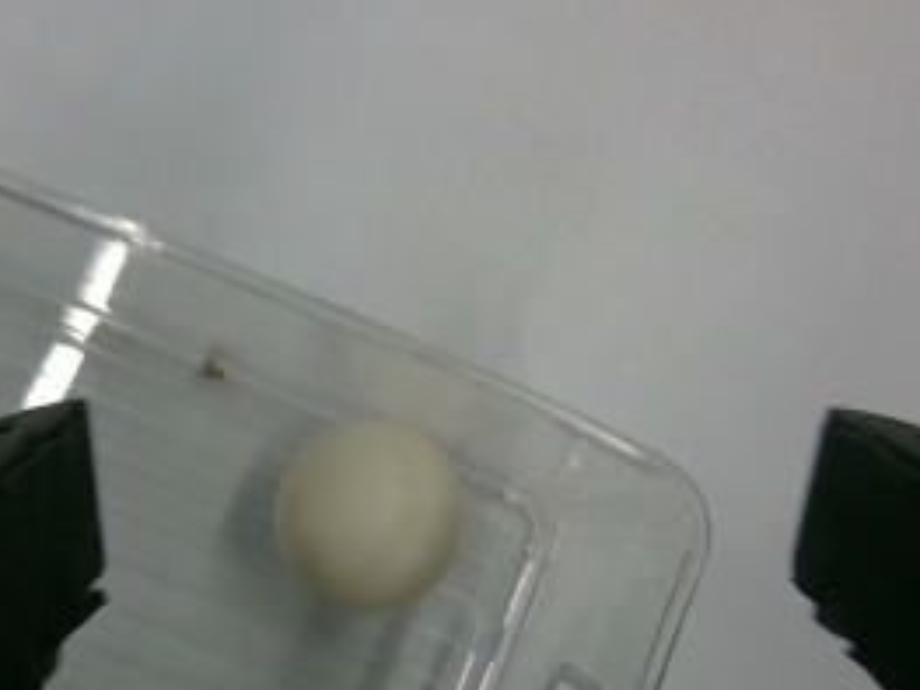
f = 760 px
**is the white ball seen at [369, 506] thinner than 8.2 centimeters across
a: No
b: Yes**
b

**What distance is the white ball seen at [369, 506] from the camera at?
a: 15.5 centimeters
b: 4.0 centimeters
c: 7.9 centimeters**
a

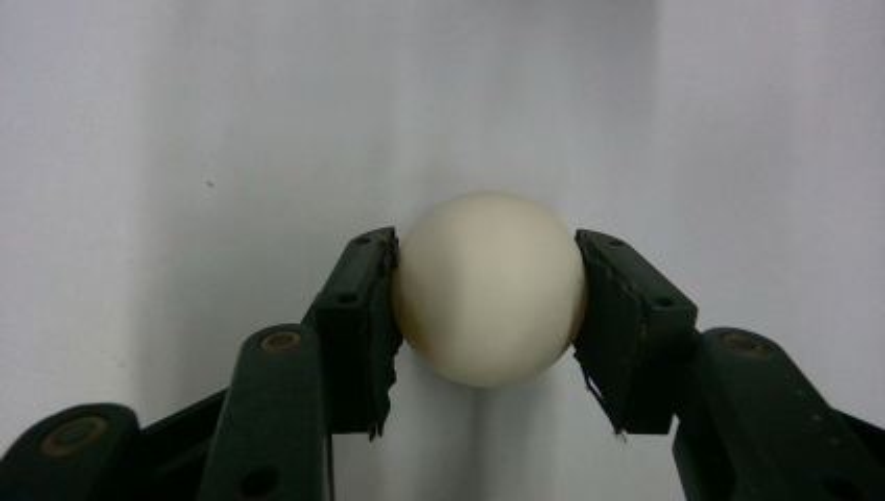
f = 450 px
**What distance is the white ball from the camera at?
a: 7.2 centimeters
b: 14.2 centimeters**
a

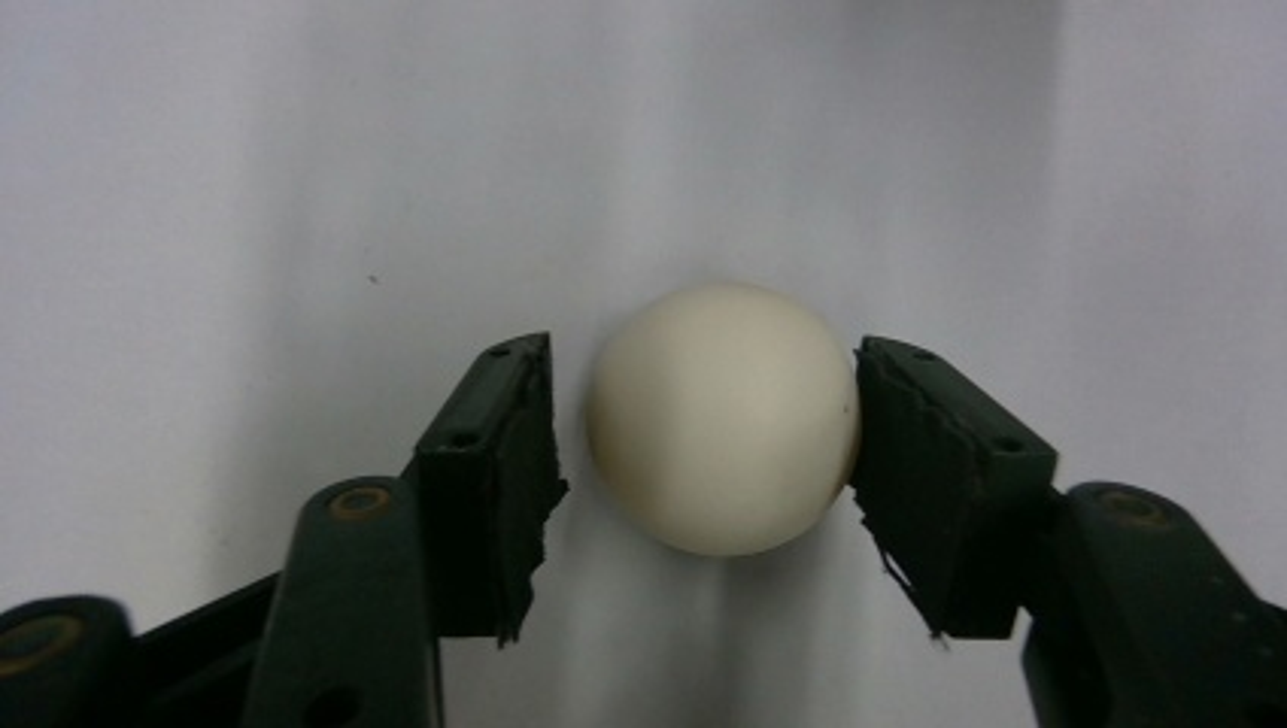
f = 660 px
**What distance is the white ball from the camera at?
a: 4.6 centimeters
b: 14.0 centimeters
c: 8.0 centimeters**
c

